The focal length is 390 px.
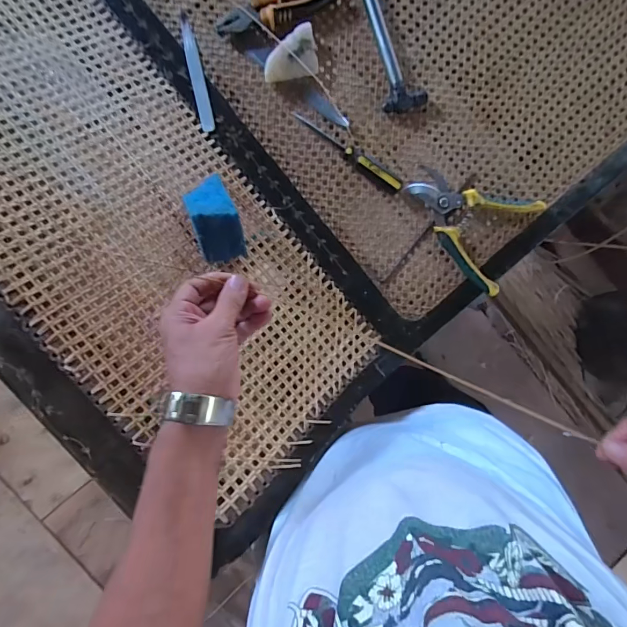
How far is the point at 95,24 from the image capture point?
1.627 ft

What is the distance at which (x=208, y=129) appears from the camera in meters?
0.519

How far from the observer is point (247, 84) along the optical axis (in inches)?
20.42

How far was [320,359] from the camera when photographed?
1.696 ft

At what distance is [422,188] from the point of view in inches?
20.52

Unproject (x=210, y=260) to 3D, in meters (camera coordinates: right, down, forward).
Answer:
(-0.123, -0.063, 0.472)

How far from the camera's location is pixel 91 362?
39.6cm

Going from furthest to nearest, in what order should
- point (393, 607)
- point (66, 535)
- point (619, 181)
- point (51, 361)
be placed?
point (66, 535) → point (619, 181) → point (51, 361) → point (393, 607)

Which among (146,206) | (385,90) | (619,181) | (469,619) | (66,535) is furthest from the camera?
(66,535)

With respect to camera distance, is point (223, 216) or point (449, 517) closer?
point (449, 517)

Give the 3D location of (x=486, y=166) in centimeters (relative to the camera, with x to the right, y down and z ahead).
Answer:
(23.7, -20.1, 53.9)

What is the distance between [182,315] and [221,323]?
39 millimetres

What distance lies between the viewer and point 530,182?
540 millimetres

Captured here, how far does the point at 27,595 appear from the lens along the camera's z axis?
1248mm

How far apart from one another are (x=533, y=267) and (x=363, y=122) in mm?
943

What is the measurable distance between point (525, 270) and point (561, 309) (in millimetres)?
187

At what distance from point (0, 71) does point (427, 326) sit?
591mm

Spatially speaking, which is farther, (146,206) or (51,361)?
(146,206)

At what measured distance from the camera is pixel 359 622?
22.7 cm

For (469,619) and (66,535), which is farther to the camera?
(66,535)

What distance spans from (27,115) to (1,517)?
1.322 metres

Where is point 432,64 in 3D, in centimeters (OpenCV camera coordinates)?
(16.0, -33.4, 52.9)

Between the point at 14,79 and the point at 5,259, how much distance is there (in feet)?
0.713
